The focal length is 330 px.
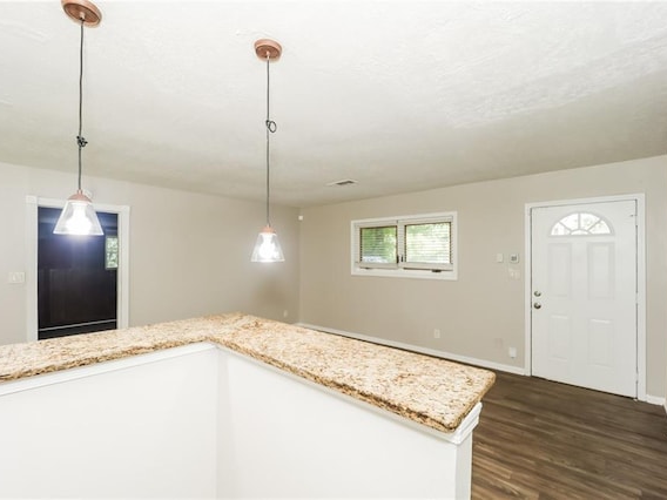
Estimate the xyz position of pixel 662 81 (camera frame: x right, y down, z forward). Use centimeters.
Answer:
(179, -92, 184)

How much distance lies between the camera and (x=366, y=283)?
216 inches

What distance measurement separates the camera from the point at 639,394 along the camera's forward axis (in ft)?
11.1

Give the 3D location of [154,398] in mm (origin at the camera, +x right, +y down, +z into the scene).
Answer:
(-880, 728, 1569)

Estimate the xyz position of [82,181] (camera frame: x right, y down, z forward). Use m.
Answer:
(-2.95, -0.81, 3.73)

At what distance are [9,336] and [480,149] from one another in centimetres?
511

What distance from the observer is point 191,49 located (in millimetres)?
1491

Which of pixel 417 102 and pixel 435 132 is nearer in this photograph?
pixel 417 102

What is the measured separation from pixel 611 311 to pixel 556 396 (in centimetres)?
106

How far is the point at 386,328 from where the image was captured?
206 inches

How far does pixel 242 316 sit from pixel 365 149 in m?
1.79

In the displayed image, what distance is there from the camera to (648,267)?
3335 mm

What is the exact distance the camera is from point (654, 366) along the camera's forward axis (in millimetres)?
3319

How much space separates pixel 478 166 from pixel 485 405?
2423 mm

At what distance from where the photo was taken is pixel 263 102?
2.03 meters

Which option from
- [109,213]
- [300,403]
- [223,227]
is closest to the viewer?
[300,403]

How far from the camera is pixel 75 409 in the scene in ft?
4.39

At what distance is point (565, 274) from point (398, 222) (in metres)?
2.22

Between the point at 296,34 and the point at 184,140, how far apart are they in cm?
166

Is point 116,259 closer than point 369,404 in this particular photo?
No

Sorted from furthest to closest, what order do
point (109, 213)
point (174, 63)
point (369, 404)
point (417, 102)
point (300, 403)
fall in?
1. point (109, 213)
2. point (417, 102)
3. point (174, 63)
4. point (300, 403)
5. point (369, 404)

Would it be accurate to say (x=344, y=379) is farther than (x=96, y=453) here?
No

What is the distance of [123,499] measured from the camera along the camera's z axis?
4.81 ft
